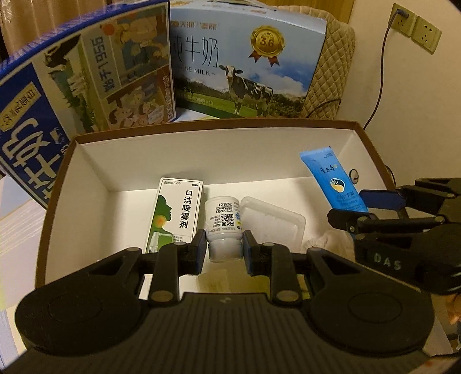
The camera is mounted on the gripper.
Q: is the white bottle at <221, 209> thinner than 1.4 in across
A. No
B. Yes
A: B
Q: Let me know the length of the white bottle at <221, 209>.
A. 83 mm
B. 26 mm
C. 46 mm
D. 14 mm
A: C
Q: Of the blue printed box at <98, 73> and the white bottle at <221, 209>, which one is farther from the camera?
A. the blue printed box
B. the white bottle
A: A
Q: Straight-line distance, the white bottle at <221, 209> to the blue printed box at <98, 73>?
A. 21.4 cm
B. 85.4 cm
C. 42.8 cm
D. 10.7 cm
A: A
